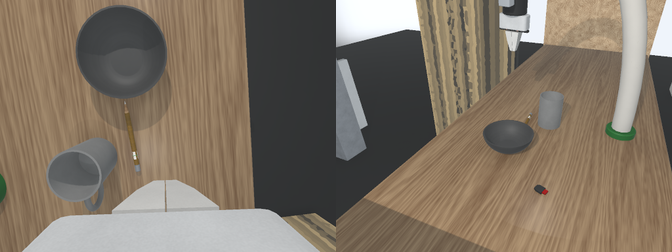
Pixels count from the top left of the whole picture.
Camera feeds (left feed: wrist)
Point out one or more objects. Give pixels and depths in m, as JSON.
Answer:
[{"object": "bowl", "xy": [121, 51], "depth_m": 0.349}, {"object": "pen", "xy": [131, 139], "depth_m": 0.360}, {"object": "mug", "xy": [82, 171], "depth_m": 0.354}]

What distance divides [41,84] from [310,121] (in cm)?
142.6

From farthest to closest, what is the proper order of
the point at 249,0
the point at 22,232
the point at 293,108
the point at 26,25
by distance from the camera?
the point at 293,108, the point at 249,0, the point at 22,232, the point at 26,25

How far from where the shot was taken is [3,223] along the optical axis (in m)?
0.372

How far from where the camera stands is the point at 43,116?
35.6cm

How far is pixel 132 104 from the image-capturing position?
0.363m

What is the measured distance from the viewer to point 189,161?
38.0 cm

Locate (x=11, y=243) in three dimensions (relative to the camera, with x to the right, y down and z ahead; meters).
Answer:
(-0.314, 0.235, 0.377)

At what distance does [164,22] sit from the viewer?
0.351 meters

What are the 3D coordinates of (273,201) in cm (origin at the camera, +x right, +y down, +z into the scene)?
(69.3, 49.3, 124.0)

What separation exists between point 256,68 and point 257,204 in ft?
2.850

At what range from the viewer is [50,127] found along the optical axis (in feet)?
1.179

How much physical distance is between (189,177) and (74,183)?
213 millimetres

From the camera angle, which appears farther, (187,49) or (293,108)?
(293,108)

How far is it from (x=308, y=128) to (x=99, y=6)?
1.355 metres

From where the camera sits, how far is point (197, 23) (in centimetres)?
35.5

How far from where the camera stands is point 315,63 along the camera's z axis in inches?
45.86

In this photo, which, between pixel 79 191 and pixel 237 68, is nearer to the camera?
pixel 79 191
